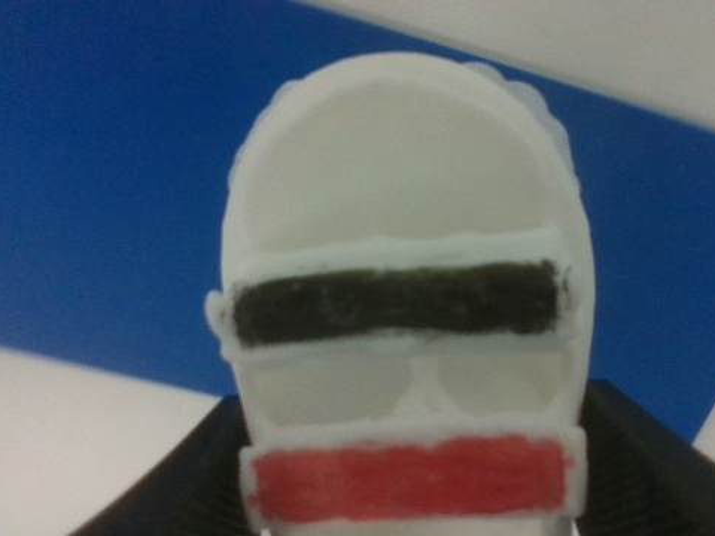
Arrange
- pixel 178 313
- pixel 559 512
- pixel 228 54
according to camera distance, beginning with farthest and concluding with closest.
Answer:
pixel 178 313
pixel 228 54
pixel 559 512

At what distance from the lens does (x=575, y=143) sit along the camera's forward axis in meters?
0.165

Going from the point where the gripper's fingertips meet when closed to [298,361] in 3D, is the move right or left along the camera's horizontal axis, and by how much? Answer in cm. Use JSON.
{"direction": "left", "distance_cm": 2.0}

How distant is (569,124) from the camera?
0.163 m

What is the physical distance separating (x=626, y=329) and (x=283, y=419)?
0.383 feet

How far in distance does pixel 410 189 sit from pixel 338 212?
1.1cm

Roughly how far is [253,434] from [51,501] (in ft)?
0.419

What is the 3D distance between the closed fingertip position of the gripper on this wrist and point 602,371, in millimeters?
87

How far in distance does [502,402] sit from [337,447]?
2.5 centimetres

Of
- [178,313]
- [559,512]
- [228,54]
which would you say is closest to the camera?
[559,512]

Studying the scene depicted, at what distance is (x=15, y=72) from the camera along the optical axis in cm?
15.6

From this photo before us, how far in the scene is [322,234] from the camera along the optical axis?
10.1 centimetres

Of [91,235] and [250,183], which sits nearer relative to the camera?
[250,183]

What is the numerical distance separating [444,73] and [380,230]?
72mm

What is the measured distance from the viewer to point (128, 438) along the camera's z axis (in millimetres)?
191

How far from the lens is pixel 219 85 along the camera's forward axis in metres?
0.160

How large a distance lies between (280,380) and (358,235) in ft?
0.079

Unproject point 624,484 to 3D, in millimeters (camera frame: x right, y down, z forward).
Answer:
(38, 31, 94)

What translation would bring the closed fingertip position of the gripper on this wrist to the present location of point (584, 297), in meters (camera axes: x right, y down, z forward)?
(0.049, -0.023, 0.060)

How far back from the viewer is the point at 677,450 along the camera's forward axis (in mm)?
90

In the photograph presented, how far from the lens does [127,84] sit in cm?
15.8

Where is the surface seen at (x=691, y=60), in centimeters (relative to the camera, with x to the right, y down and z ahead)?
(8.1, -5.0, 15.9)

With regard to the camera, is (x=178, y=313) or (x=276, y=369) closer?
(x=276, y=369)

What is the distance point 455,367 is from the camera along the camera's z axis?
9.6 centimetres

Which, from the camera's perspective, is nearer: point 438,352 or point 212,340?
point 438,352

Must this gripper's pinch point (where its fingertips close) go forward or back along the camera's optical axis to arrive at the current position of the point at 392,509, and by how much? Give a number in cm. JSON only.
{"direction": "back", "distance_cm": 2.7}

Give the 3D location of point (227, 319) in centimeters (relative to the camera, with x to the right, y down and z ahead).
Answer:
(-2.0, 0.8, 10.4)
